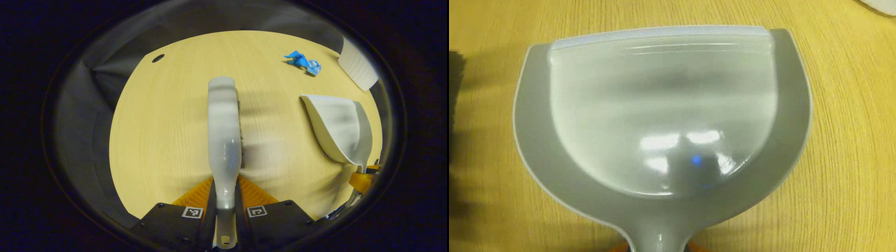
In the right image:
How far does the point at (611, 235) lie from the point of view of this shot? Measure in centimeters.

approximately 15.9 centimeters

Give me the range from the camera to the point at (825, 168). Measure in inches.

approximately 6.7 inches

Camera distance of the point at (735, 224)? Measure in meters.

approximately 0.161 meters

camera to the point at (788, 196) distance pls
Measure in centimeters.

approximately 16.6 centimeters

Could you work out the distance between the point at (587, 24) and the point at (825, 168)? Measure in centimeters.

approximately 25.2 centimeters

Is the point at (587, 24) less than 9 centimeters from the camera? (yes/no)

no

